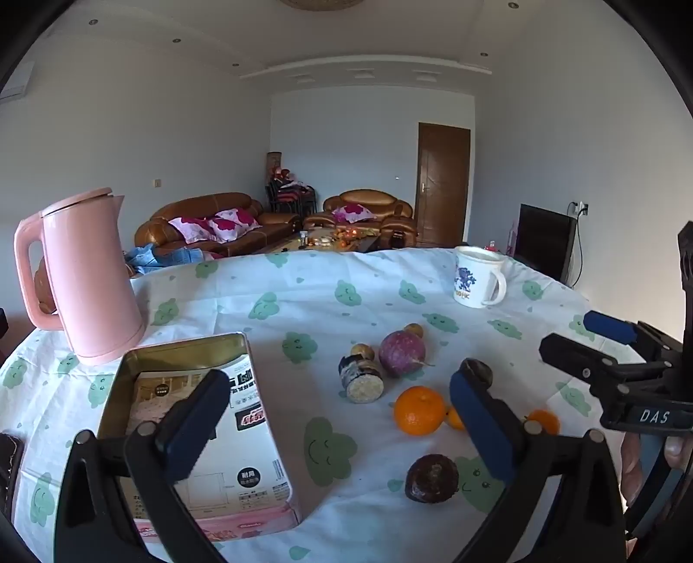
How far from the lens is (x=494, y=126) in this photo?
2.457m

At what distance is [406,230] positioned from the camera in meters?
3.322

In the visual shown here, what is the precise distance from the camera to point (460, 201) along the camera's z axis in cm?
384.4

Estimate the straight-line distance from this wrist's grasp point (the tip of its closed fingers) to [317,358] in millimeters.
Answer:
184

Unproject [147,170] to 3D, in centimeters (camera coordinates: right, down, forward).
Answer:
(-199.0, -130.6, 197.5)

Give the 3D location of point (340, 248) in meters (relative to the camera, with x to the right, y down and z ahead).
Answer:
(0.009, -0.362, 1.984)

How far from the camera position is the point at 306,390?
25.8cm

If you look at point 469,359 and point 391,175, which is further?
point 391,175

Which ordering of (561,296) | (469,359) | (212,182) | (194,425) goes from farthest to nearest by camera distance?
(212,182), (561,296), (469,359), (194,425)

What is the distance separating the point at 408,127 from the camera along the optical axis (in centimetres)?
355.7

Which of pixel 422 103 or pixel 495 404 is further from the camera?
pixel 422 103

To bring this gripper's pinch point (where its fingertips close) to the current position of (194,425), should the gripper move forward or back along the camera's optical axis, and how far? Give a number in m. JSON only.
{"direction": "back", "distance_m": 0.057}

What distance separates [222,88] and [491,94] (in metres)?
3.706

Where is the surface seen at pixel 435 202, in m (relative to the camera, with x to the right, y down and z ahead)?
(1.590, -1.547, 3.948)

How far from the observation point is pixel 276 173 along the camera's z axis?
4.012 metres

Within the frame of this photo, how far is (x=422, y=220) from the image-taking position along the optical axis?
161.63 inches

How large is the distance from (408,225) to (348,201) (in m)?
1.030

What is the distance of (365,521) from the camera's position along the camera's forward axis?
0.438 ft

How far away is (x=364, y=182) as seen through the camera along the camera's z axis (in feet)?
13.342

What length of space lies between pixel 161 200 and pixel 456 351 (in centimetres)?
307.1

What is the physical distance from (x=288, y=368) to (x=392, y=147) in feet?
14.334

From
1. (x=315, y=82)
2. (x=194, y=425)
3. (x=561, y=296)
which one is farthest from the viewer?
(x=315, y=82)

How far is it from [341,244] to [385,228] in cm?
146.5

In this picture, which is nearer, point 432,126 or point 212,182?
point 212,182

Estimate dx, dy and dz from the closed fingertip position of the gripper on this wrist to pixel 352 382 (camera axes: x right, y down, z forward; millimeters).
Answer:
(13, 45, 106)

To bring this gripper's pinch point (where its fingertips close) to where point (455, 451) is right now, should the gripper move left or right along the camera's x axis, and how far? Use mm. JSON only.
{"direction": "right", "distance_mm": 101}

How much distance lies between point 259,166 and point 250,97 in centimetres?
127.2
